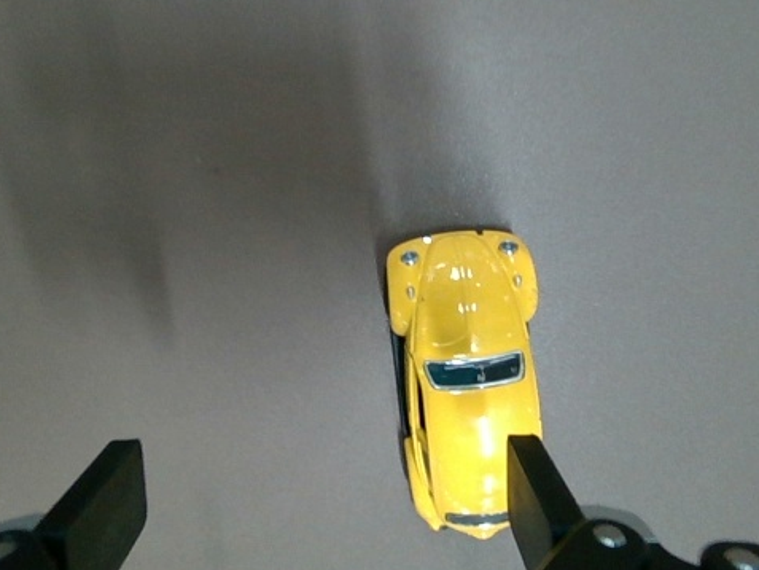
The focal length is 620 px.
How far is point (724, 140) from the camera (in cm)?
19.8
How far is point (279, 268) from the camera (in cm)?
20.3
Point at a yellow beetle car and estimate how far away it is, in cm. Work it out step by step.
Location: (462, 288)
Edge pixels: (460, 232), (470, 534)
Size in the image = √((470 - 460)² + (534 - 232)²) = 302 px
Real size ≈ 9.1 cm
Distance from the camera = focal length × real size / size in the image = 620 × 9.1 / 302 = 18.7 cm
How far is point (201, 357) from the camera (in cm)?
20.7
